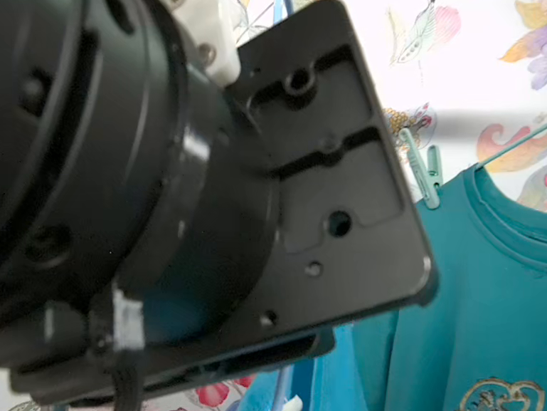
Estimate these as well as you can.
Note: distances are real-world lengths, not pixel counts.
The distance separating pixel <279, 36> and pixel <376, 177> is roughly 40 millimeters.
Of pixel <368, 120> and pixel <475, 335>, the one sitting further away is pixel <475, 335>.
The camera sees pixel <294, 194> at a depth of 104 millimeters.
The distance between the lens and pixel <376, 177> is 98 millimeters.
Between pixel <279, 36> and pixel <139, 402>, the object deeper in the scene is pixel <279, 36>.
distance from pixel <294, 194> to pixel <368, 120> is roughly 20 millimeters
The range from the camera to pixel <483, 382> is 402 millimeters.
